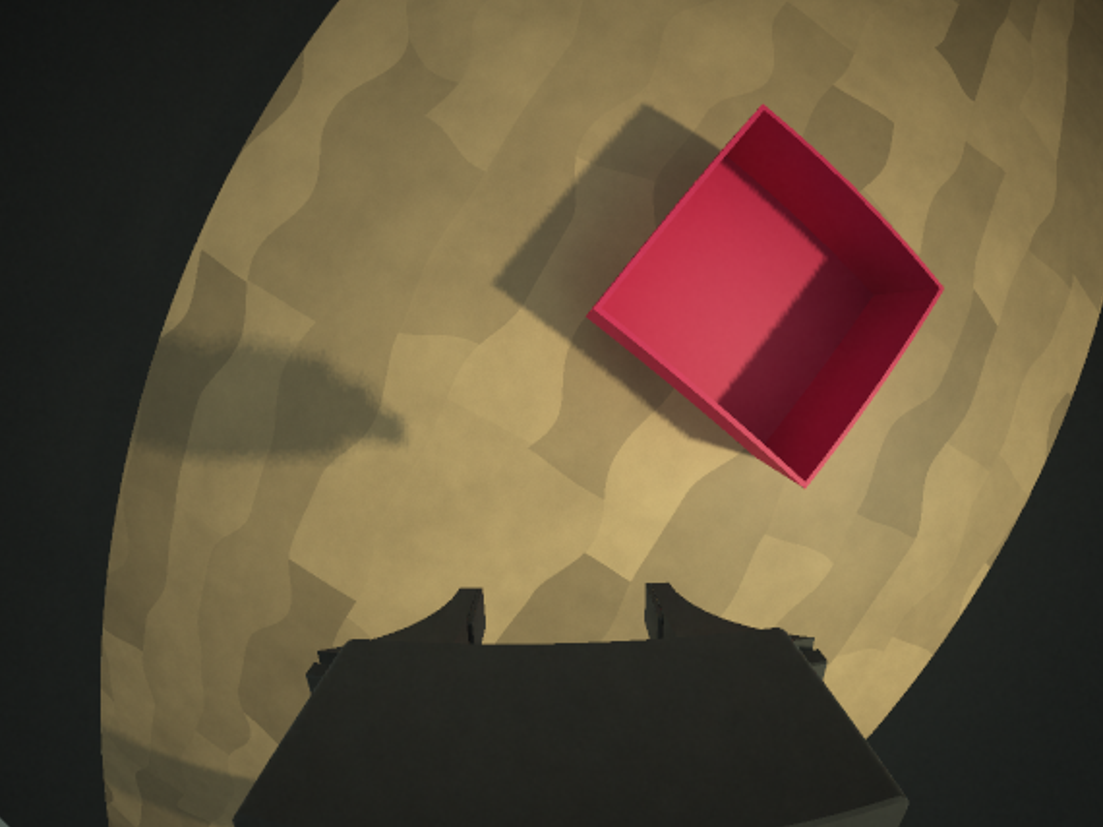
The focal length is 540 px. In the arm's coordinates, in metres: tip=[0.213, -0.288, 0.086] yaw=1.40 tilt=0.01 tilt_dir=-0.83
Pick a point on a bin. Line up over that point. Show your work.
Bin: pixel (773, 299)
Where the gripper would land: (562, 478)
Error right in the picture ≈ 0.124 m
Error up in the picture ≈ 0.104 m
Picture right, in the arm's axes = (cos(yaw), sin(yaw)) = (cos(1.40), sin(1.40)) = (0.170, 0.985)
Picture up, in the arm's axes = (-sin(yaw), cos(yaw)) = (-0.985, 0.170)
Move = error right * picture right + error up * picture up = 0.124 * (0.170, 0.985) + 0.104 * (-0.985, 0.170) = (-0.081, 0.140) m
Goal = tip + move = (0.213, -0.288) + (-0.081, 0.140) = (0.132, -0.148) m
Distance to move = sqrt((-0.081)^2 + 0.140^2) = 0.162 m
Lined up already (within 0.02 m)? 0.162 >= 0.02, so no
